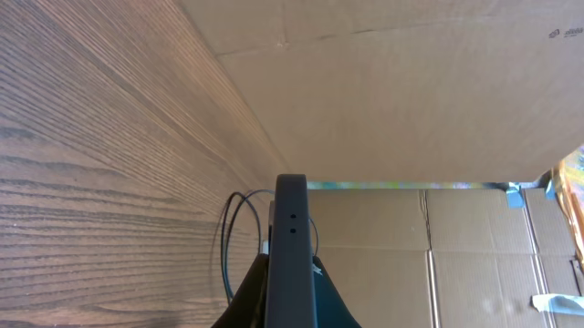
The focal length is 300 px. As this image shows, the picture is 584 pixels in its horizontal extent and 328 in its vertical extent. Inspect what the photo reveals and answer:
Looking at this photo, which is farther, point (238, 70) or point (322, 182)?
point (322, 182)

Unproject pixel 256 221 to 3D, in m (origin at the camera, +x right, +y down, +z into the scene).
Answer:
(-0.080, 0.127, 0.655)

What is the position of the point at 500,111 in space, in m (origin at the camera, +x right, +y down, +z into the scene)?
(0.424, -0.108, 0.600)

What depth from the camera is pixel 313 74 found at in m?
0.54

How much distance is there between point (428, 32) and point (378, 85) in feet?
0.43

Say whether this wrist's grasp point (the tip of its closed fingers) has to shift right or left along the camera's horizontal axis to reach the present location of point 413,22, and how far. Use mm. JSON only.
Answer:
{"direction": "right", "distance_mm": 175}

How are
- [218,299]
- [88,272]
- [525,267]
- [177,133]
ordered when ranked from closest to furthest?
[88,272] < [177,133] < [218,299] < [525,267]

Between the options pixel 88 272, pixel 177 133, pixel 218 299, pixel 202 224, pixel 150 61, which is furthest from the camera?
pixel 218 299

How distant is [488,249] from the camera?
0.93m

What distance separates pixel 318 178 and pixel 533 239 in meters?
0.69

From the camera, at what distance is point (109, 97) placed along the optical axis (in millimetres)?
281

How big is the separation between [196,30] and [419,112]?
0.46 metres

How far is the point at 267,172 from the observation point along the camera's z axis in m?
0.74

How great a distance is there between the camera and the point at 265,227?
2.353 ft

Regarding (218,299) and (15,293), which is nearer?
(15,293)

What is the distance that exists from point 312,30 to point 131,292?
0.41 meters

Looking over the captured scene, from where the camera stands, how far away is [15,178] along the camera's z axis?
203 millimetres

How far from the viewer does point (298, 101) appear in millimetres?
615

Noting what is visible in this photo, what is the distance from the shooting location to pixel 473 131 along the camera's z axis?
26.66 inches

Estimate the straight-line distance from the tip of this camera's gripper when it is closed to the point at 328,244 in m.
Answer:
1.00

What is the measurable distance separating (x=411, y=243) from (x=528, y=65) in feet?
2.19

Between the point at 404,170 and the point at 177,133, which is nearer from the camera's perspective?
the point at 177,133

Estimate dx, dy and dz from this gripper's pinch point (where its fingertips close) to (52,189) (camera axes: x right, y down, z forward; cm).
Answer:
(-18.5, -1.5, 13.2)

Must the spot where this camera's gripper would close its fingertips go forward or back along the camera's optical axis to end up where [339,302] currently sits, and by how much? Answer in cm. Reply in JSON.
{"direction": "back", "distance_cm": 3.1}

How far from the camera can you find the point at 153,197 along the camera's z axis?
0.34 metres

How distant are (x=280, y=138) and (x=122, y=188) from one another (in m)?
0.50

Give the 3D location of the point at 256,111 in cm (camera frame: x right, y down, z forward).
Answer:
(-8.0, -11.8, 66.0)
